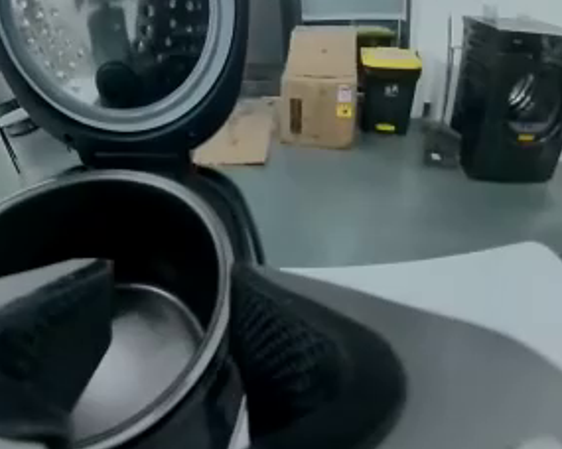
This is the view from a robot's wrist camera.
Q1. Does the gap between the lens and the surface at (12, 144) exceed 13 feet?
A1. No.

Q2. What depth does the camera see the surface at (4, 184) at (feet)?
A2. 5.2 feet.

Q3. Is the surface at (377, 77) nearer to the point the photo was taken from than the surface at (265, 22)?
A3. Yes.

Q4. Pick the nearer of the surface at (324, 166) and the surface at (227, 128).
A4. The surface at (324, 166).

Q5. Distance of the surface at (320, 6) from camera < 4 feet?
A5. No.

Q6. Distance of the surface at (12, 144) relative to the surface at (227, 128) (feet)?
A6. 7.1 feet.

